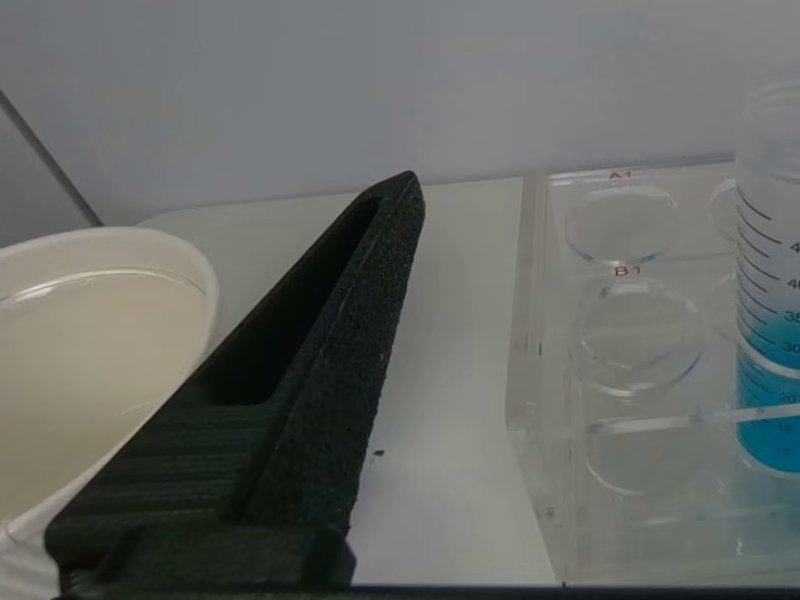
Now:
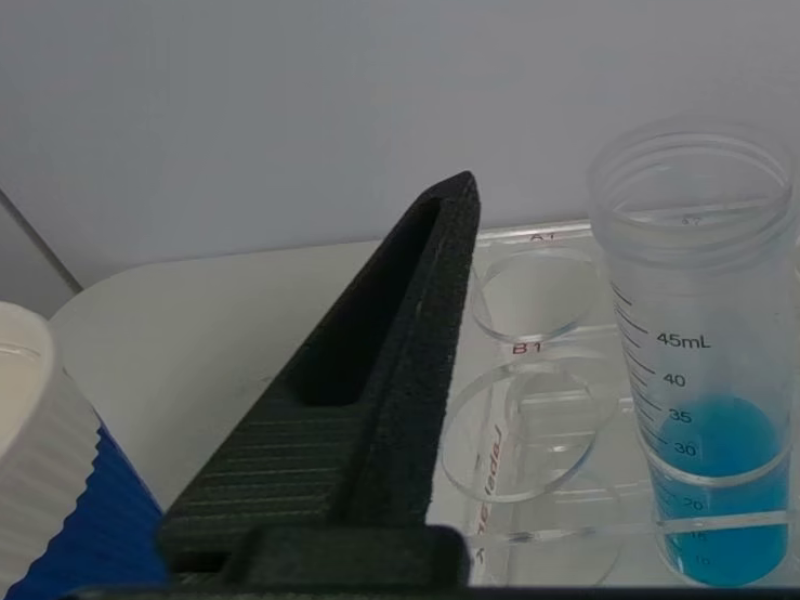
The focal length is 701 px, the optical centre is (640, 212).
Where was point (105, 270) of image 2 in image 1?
[137, 212]
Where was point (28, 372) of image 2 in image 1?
[166, 293]
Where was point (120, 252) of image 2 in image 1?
[149, 198]
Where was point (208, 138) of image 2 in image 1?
[248, 84]
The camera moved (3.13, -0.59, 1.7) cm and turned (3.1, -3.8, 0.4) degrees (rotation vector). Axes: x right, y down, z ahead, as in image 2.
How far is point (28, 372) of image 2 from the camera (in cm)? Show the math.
Match in image 1: (166, 293)
Lens distortion: too large to triangulate
Estimated depth ~ 14.4 cm
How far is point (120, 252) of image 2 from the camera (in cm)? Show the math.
Match in image 1: (149, 198)
Lens distortion: small
Without the rotation = (149, 198) rotated by (-3.1, 3.8, -0.4) degrees = (215, 239)
Disparity in x = 215 - 120 = 95 px
Pixels from centre = 215 - 640 = -425 px
Depth = (focal length * move right - pixels from centre * move ahead) / disparity = (701 * 3.13 - (-425) * 1.7) / 95 = (2194.13 - (-722.5)) / 95 = 2916.63 / 95 = 30.7 cm
